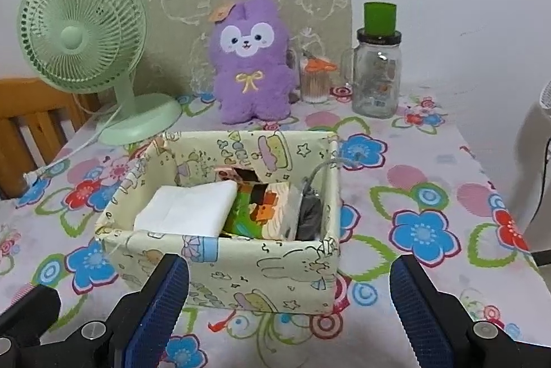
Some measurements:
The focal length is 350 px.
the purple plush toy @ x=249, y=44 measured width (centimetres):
13
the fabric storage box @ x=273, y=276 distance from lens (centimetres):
25
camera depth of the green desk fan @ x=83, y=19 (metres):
0.38
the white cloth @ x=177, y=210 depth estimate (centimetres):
29
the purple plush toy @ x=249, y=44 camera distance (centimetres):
54
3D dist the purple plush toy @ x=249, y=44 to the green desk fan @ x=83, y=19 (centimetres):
27
